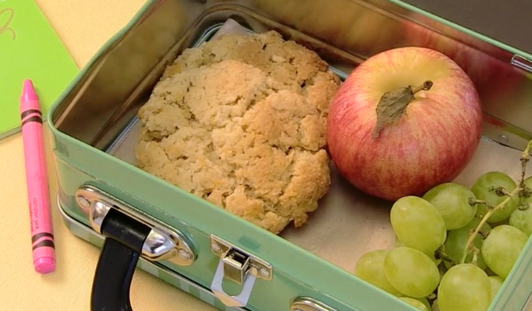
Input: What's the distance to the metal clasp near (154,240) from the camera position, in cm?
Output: That's 45.3 centimeters.
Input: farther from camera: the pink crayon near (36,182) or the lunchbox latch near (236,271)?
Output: The pink crayon sits farther back.
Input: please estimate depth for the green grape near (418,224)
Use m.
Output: 0.454 meters or so.
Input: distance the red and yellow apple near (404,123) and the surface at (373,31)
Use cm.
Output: They're about 7.5 centimeters apart.
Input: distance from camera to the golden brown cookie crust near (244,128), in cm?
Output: The camera is 50.3 centimeters from the golden brown cookie crust near (244,128).
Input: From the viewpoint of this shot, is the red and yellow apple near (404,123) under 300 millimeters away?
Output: Nope
